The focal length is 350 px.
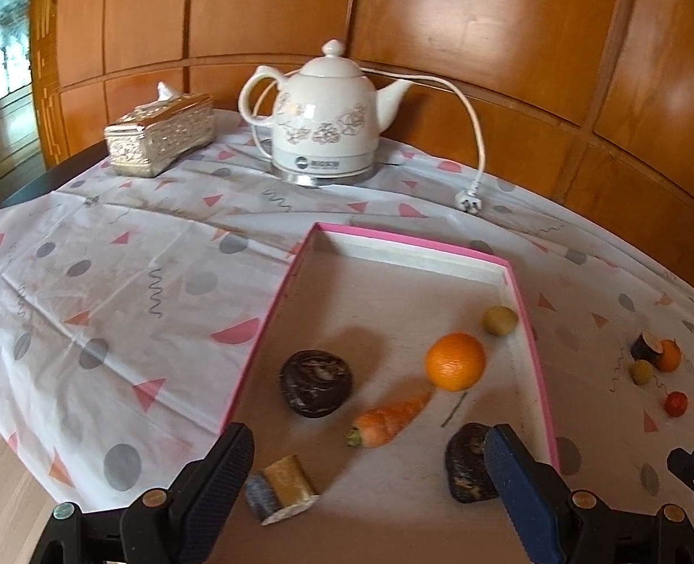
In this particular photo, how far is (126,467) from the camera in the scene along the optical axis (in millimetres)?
159

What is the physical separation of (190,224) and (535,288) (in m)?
0.38

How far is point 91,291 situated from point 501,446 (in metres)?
0.35

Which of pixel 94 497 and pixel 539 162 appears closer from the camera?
pixel 94 497

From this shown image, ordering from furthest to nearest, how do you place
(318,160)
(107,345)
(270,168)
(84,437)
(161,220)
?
(270,168) → (318,160) → (161,220) → (107,345) → (84,437)

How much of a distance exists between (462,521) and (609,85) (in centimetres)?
55.9

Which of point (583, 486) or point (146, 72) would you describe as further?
point (146, 72)

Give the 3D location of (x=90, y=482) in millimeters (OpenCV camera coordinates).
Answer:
(-171, 120, 151)

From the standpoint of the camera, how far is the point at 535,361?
214 mm

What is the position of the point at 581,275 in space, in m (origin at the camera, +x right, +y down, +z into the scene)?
(0.289, -0.017, 0.362)

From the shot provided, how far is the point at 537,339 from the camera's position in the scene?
0.27m

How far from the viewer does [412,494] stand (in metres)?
0.17

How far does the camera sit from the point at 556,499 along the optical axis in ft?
0.20

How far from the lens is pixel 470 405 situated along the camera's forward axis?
214 millimetres

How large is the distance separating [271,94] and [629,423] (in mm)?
696

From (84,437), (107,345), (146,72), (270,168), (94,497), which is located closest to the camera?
(94,497)

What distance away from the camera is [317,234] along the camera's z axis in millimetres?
320

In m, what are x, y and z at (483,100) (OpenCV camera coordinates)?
(0.197, -0.281, 0.445)

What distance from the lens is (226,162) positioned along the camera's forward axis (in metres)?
0.50

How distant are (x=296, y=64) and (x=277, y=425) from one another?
1.930ft

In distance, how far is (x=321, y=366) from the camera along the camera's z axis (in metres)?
0.20

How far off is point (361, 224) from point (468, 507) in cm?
28.1

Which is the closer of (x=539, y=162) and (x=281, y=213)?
(x=281, y=213)
